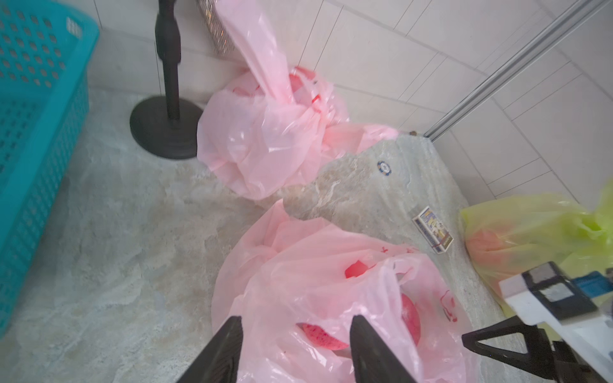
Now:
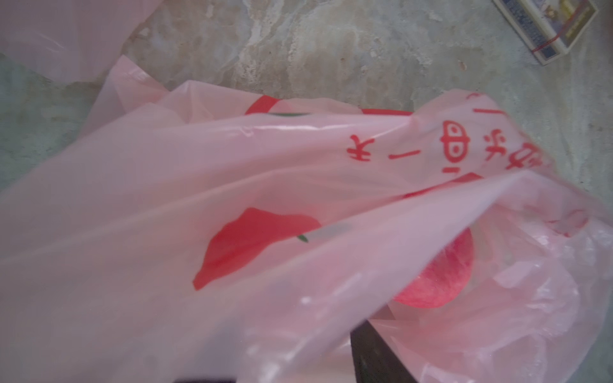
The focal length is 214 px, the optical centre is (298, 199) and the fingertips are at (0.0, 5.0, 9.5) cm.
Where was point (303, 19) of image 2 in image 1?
[339, 204]
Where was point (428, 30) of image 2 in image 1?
[388, 224]
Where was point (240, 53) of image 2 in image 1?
[312, 208]
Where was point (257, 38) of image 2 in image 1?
[320, 205]
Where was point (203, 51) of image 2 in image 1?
[297, 203]
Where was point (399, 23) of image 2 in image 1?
[376, 217]
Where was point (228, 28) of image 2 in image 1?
[309, 197]
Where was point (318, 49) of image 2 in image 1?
[344, 217]
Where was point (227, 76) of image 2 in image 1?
[306, 215]
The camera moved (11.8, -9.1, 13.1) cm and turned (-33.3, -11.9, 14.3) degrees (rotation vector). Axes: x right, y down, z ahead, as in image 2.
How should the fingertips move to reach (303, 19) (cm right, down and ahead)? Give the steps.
Same point in image 1: (339, 204)
Lens distortion: small
Without the rotation = (339, 204) rotated by (33.3, 11.9, -14.3) degrees = (384, 40)
Parallax in x = 384 - 303 = 81 px
Pixels from centre = 384 - 298 = 86 px
Depth = (focal length * move right - pixels from centre * move ahead) / parallax = (214 * 11.8 - 86 * 13.1) / 81 = (2525.2 - 1126.6) / 81 = 1398.6 / 81 = 17.3 cm
Right of the camera ≈ 0.4 cm
Down from the camera ≈ -13.6 cm
From the fingertips = (right, down, depth) - fingertips = (0.4, -13.6, 17.3) - (0.0, 5.0, 9.5) = (0.4, -18.6, 7.8) cm
Between the fingers? no
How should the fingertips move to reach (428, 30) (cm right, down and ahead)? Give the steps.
Same point in image 1: (388, 224)
Lens distortion: small
Without the rotation = (388, 224) rotated by (33.3, 11.9, -14.3) degrees = (453, 47)
Parallax in x = 453 - 428 = 25 px
Pixels from centre = 453 - 298 = 155 px
Depth = (focal length * move right - pixels from centre * move ahead) / parallax = (214 * 11.8 - 155 * 13.1) / 25 = (2525.2 - 2030.5) / 25 = 494.7 / 25 = 19.8 cm
Right of the camera ≈ 12.0 cm
Down from the camera ≈ -14.7 cm
From the fingertips = (right, down, depth) - fingertips = (12.0, -14.7, 19.8) - (0.0, 5.0, 9.5) = (12.0, -19.7, 10.3) cm
Between the fingers? no
